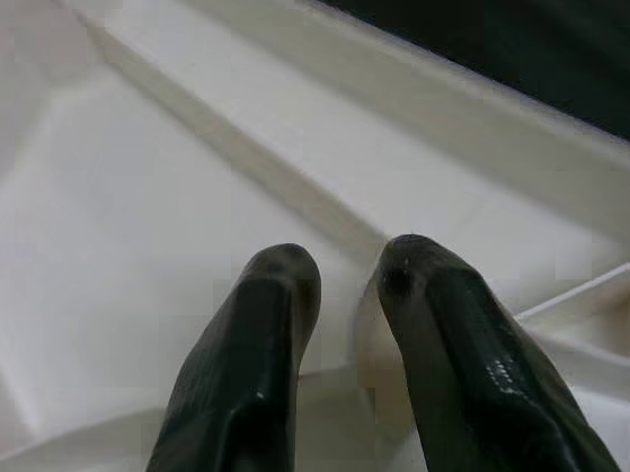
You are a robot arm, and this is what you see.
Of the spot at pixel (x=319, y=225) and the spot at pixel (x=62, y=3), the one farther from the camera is the spot at pixel (x=62, y=3).
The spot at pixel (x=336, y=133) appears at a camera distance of 18.9 cm.
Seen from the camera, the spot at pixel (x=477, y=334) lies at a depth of 6.4 cm.
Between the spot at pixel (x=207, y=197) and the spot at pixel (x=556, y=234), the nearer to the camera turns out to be the spot at pixel (x=556, y=234).
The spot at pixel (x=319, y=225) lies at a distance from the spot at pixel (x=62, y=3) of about 17.6 cm.
